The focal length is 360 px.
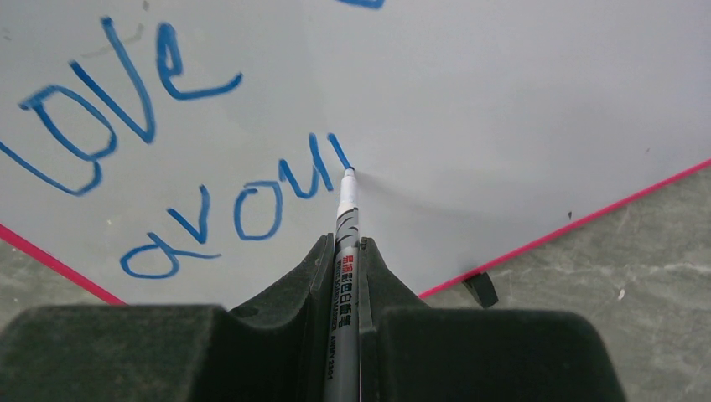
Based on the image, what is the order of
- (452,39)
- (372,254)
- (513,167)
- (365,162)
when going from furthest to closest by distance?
(513,167) → (365,162) → (452,39) → (372,254)

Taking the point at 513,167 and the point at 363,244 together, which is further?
the point at 513,167

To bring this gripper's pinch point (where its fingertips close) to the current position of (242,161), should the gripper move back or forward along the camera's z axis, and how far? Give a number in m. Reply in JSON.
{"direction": "forward", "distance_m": 0.020}

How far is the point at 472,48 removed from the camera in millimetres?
161

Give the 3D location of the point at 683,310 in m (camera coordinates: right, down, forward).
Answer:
(0.243, 0.084, 0.271)

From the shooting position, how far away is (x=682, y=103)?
213mm

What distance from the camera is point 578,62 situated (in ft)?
0.584

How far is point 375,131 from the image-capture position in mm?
176

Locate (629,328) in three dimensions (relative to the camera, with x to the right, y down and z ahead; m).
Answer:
(0.202, 0.098, 0.272)

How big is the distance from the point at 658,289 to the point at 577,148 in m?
0.153

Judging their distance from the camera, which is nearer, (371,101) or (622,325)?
(371,101)

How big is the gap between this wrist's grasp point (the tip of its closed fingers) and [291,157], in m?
0.054

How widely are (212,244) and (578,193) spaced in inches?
9.08

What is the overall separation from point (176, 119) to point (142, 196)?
0.044 m

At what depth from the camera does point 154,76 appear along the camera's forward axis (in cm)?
13.9

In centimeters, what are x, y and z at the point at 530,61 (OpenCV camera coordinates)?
(8.0, -6.6, 17.2)

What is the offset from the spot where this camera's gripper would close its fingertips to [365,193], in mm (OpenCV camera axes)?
(8, -22, 49)

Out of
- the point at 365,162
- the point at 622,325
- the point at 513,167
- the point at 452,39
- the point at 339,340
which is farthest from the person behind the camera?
the point at 622,325

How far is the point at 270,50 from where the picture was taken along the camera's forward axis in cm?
14.3

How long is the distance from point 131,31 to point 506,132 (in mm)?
175

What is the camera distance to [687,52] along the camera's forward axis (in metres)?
0.190

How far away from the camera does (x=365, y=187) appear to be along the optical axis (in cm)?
19.5

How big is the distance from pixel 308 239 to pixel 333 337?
11.3 cm

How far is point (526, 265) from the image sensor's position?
0.936 feet

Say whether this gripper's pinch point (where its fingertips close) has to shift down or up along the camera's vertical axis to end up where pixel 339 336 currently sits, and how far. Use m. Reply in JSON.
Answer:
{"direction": "down", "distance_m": 0.018}

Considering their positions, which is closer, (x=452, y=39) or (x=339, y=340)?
(x=339, y=340)

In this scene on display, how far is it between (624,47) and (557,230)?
12.9 centimetres
